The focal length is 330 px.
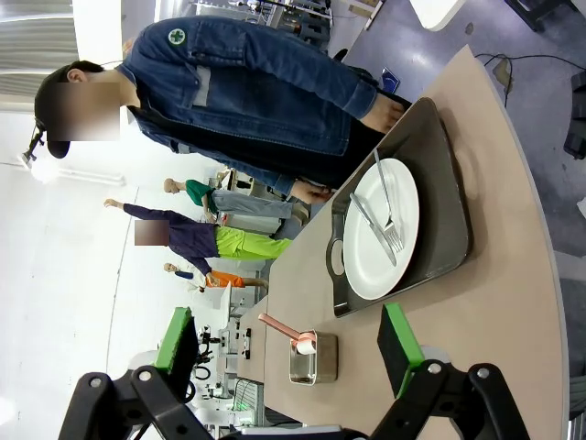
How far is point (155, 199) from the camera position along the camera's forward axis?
522.4 cm

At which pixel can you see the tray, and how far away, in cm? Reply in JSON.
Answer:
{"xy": [450, 183], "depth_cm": 44.3}

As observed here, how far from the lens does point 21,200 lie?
4070mm

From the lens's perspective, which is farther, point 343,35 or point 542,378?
point 343,35

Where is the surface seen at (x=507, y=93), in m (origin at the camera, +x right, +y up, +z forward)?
(0.969, 0.603, 1.204)

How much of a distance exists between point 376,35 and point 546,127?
6.696ft

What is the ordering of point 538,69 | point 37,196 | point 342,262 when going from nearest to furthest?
1. point 342,262
2. point 538,69
3. point 37,196

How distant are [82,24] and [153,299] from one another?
383.5cm

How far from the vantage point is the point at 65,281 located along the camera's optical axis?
4.040 m

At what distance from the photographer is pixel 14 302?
11.522 feet

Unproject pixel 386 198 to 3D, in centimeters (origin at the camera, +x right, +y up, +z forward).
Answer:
(16.4, 4.9, 57.1)

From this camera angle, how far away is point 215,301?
5.029 m

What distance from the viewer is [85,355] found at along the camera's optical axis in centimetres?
378.9

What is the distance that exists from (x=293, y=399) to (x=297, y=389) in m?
0.046

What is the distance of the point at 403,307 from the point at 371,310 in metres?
0.104

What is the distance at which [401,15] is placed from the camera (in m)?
2.158

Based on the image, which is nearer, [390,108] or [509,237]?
[509,237]

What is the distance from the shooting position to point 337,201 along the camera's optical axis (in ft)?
2.518
